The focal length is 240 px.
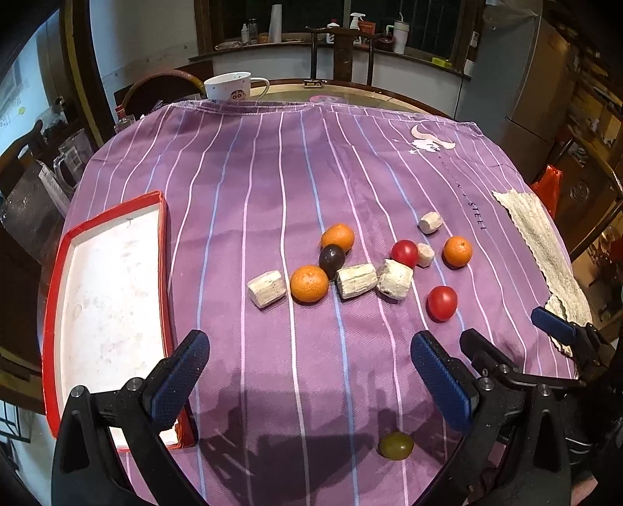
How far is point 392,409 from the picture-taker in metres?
0.166

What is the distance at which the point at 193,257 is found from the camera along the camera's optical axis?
24.1 centimetres

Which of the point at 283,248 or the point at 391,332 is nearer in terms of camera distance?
the point at 391,332

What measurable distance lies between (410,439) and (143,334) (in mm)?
262

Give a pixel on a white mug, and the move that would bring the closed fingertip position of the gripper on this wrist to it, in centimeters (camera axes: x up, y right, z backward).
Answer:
(233,86), offset (38.1, -15.3, -23.2)

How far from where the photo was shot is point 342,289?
0.208 meters

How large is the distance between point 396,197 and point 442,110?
1.720 m

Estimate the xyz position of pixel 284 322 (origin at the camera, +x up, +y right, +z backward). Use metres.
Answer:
(-0.054, -0.023, -0.209)

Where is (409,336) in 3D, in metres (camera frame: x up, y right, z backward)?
(-0.070, 0.091, -0.201)

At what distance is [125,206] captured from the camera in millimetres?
254

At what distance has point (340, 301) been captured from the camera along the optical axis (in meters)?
0.222

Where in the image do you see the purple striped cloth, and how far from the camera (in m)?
(272,187), 0.304 m

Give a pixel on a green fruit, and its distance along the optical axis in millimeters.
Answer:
(396, 445), 136 millimeters

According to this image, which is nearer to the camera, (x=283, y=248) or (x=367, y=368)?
(x=367, y=368)

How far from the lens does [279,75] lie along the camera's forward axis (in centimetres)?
117.7

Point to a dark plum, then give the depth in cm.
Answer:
(332, 259), 21.4 cm

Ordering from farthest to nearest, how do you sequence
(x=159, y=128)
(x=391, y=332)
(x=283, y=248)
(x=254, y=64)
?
(x=254, y=64) → (x=159, y=128) → (x=283, y=248) → (x=391, y=332)

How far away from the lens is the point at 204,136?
38.8 cm

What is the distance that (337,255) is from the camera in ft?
0.706

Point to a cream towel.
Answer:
(541, 249)

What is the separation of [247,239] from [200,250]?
5.6 centimetres

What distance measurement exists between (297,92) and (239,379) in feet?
2.337
